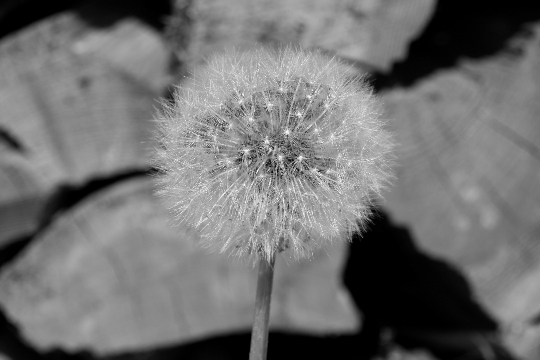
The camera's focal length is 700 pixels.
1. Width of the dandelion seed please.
4 centimetres.
